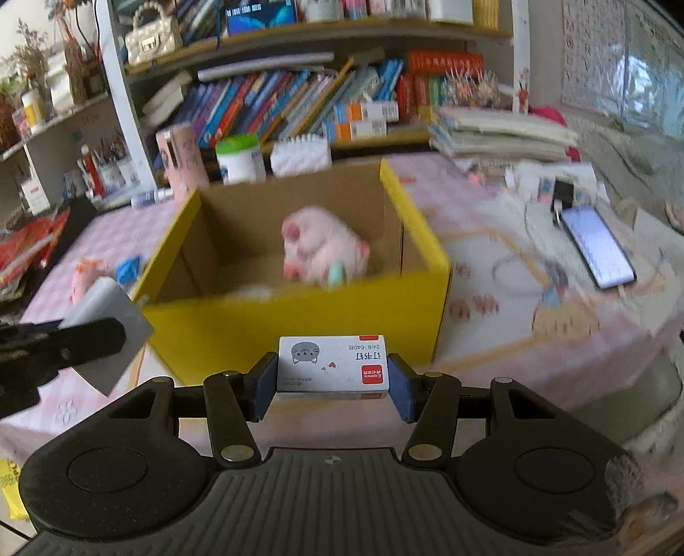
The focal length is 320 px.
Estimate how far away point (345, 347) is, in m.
0.144
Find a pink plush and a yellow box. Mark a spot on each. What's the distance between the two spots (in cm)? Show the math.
Pink plush: pixel (316, 238), depth ≈ 34.0 cm
Yellow box: pixel (222, 246), depth ≈ 41.4 cm
Gap in the image plane ≈ 13.2 cm
Depth gap = 41.4 - 34.0 = 7.4 cm
Straight-line distance = √(gap in the image plane² + depth gap²) = √(13.2² + 7.4²) = 15.1 cm
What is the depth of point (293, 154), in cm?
60.9
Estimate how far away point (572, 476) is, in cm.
3.9
